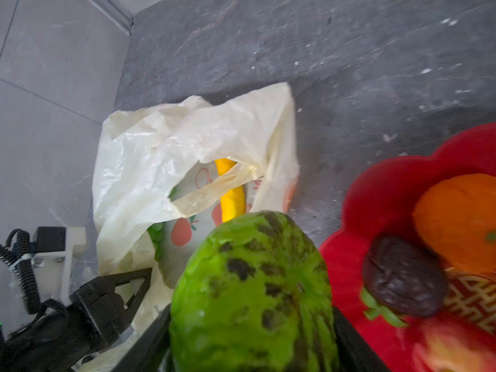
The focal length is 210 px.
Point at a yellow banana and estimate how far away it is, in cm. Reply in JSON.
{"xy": [231, 196], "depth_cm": 28.6}
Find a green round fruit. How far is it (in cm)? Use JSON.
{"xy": [252, 292], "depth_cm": 6.4}
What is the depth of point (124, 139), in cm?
25.4
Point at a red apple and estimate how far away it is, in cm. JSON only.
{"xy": [465, 359], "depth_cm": 13.5}
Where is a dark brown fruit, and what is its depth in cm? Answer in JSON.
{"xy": [402, 276], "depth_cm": 16.6}
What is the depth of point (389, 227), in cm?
20.6
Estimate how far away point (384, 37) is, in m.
0.258
